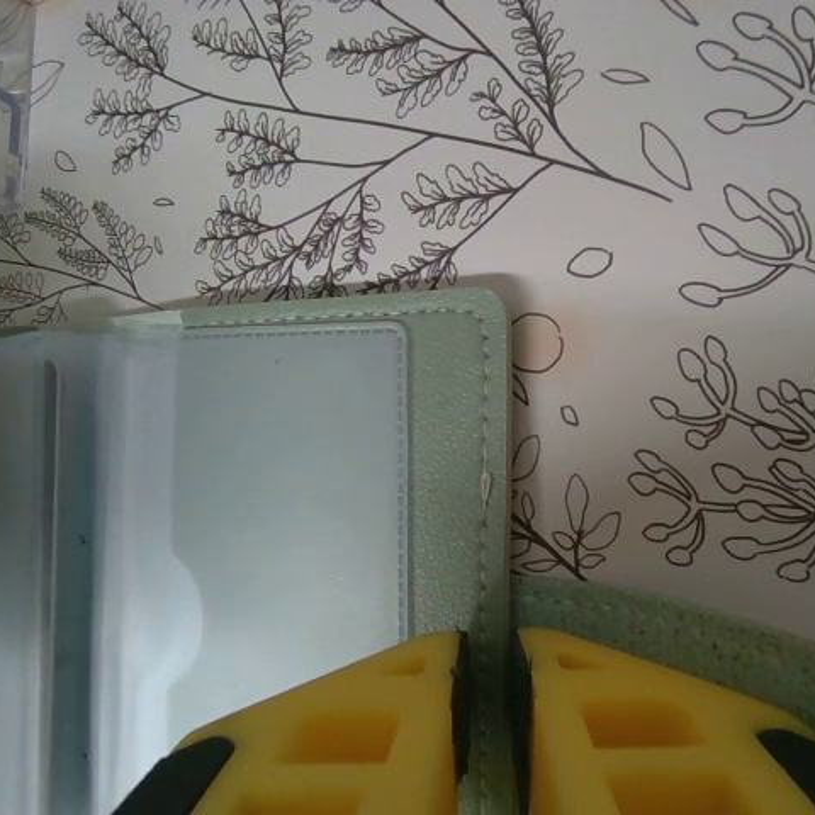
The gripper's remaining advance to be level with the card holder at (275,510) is 2.0 cm.
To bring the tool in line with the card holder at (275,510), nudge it left.
